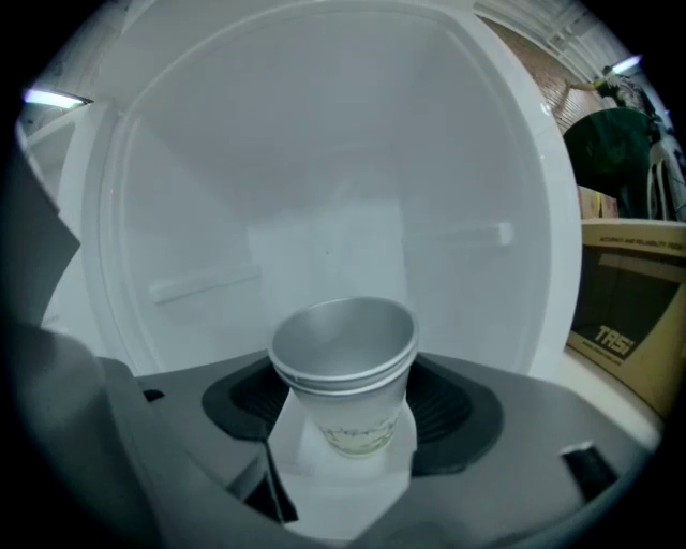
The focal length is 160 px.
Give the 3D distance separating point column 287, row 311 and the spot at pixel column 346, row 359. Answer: roughly 5.4 inches
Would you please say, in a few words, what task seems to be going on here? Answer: Handling or stacking cups
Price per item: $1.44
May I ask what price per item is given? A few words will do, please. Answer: $1.44 per item
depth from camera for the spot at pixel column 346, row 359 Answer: roughly 3.8 inches
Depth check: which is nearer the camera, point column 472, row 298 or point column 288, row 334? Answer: point column 288, row 334
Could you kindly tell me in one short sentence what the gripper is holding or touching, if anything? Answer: The gripper appears to be holding a small stack of cups between its jaws.
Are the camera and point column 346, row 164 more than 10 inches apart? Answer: no
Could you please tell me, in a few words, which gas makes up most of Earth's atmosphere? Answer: Nitrogen
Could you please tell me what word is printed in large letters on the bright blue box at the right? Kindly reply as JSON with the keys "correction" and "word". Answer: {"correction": "The box at the right is not bright blue; it is tan with a dark panel.", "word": "TASI"}
